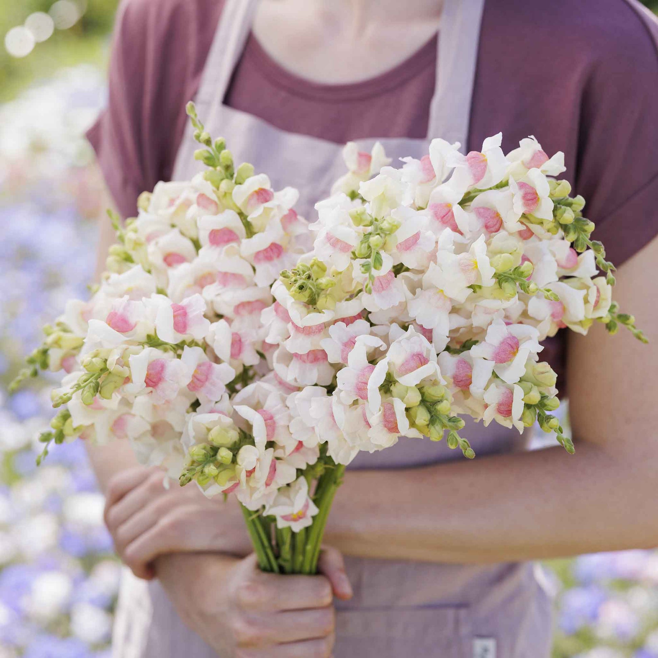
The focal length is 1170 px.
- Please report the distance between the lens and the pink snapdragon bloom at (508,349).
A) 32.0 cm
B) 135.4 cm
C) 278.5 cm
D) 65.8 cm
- D) 65.8 cm
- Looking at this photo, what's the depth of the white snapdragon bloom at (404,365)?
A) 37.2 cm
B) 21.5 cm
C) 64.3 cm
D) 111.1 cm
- C) 64.3 cm
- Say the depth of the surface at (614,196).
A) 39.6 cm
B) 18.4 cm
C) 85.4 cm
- C) 85.4 cm
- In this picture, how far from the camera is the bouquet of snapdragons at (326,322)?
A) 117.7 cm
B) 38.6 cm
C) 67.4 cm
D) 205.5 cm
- C) 67.4 cm
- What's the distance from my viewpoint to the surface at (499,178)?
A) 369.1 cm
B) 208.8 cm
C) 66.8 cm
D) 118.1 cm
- C) 66.8 cm
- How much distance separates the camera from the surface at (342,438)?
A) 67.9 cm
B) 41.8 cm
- A) 67.9 cm
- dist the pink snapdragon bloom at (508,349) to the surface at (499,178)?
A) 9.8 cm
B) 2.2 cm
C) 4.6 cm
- A) 9.8 cm
